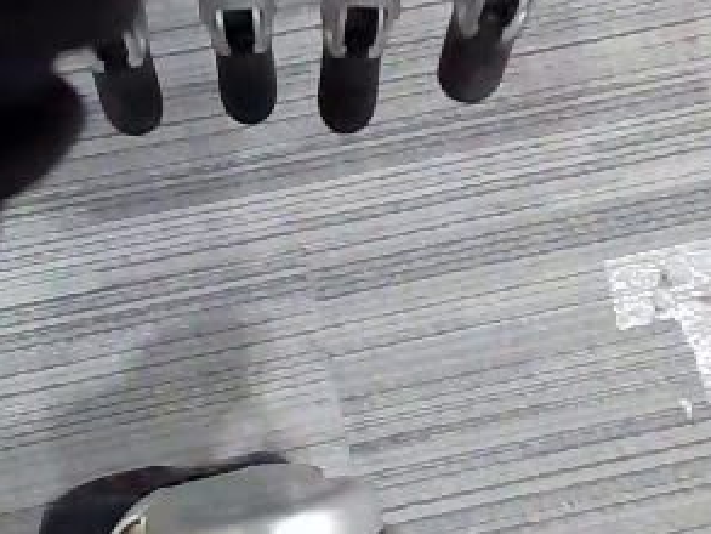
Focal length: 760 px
Depth estimate for the point at [173, 231], please. [cm] Format: JSON
Answer: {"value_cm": 57.8}
how far the point at [248, 389] from the point at [513, 161]
[cm] Format: JSON
Answer: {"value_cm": 27.4}
closer one? the point at [377, 149] / the point at [309, 506]
Format: JSON
Answer: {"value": "point at [309, 506]"}
